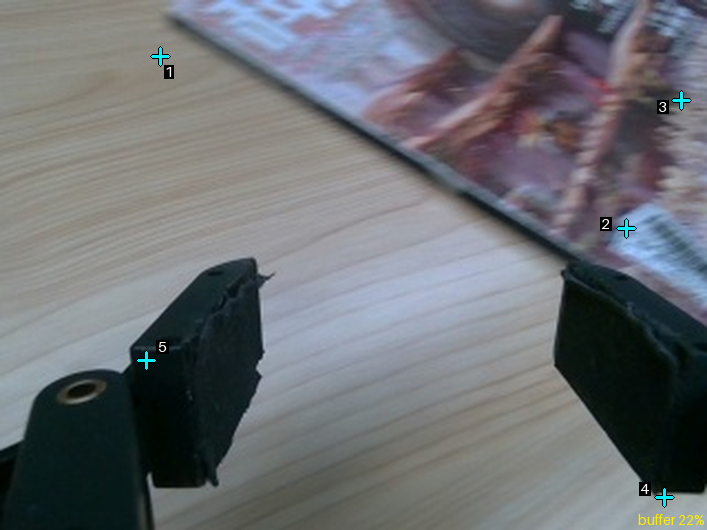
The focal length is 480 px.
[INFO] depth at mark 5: 64 millimetres.
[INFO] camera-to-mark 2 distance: 168 millimetres.
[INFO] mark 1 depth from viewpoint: 195 millimetres.
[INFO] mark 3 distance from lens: 208 millimetres.
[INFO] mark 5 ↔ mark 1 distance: 171 millimetres.
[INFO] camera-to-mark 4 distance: 124 millimetres.
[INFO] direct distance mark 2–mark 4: 88 millimetres.
